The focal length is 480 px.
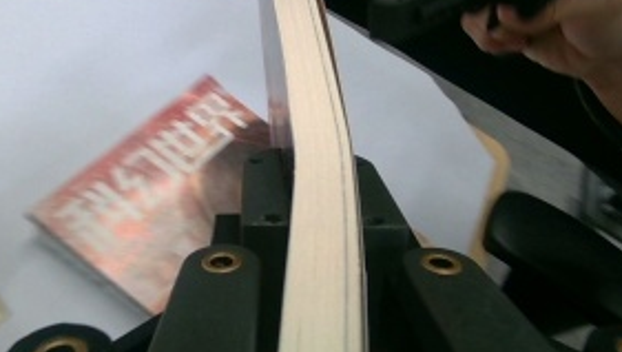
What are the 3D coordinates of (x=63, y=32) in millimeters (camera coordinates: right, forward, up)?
(-219, 411, 127)

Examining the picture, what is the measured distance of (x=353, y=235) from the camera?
0.07 m

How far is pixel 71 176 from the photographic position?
1.100 feet

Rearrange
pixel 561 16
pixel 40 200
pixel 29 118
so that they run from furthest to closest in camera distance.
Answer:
pixel 29 118
pixel 40 200
pixel 561 16

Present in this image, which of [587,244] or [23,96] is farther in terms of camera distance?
[587,244]

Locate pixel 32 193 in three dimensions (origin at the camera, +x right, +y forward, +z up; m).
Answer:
(-0.193, 0.316, -0.012)

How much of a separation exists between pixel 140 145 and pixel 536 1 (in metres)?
0.26

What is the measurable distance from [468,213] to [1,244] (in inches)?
15.42

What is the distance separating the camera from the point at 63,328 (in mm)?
61

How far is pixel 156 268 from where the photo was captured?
0.954 feet

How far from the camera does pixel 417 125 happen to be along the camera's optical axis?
0.52 meters

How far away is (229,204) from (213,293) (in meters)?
0.28

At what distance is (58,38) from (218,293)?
0.42 meters

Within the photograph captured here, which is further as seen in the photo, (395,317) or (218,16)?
(218,16)

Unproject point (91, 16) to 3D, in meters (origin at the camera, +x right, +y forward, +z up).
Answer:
(-0.203, 0.434, 0.148)

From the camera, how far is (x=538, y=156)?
1815 millimetres

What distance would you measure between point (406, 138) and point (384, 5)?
301mm

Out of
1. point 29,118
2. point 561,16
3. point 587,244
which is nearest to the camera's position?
point 561,16

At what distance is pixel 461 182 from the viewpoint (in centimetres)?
49.3

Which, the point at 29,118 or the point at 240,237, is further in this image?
the point at 29,118

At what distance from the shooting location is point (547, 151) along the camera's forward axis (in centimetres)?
184.8

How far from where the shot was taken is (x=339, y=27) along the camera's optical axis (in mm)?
569

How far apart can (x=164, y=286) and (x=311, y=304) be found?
0.24 m
